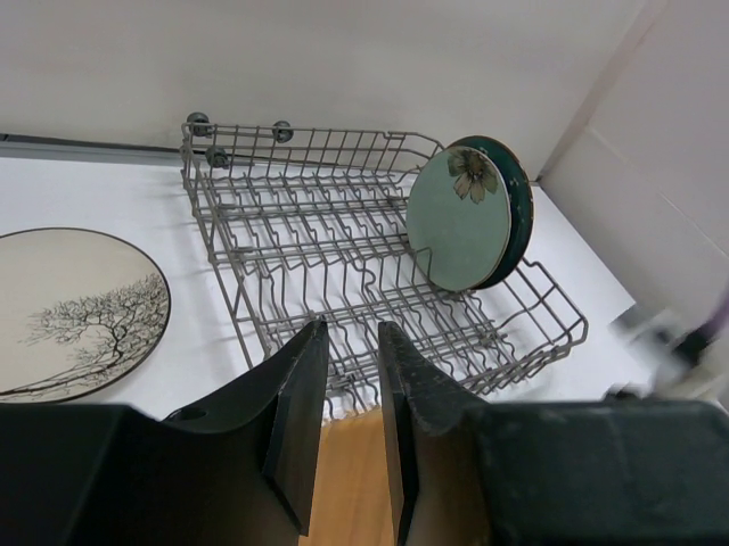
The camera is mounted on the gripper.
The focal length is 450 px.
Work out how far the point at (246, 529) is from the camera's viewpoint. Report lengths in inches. 2.6 inches
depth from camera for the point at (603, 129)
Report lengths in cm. 91.3 centimetres
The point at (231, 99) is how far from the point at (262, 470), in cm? 67.5 centimetres
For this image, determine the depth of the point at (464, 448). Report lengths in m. 0.041 metres
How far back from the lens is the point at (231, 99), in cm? 64.8 centimetres
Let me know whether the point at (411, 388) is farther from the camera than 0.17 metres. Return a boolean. false
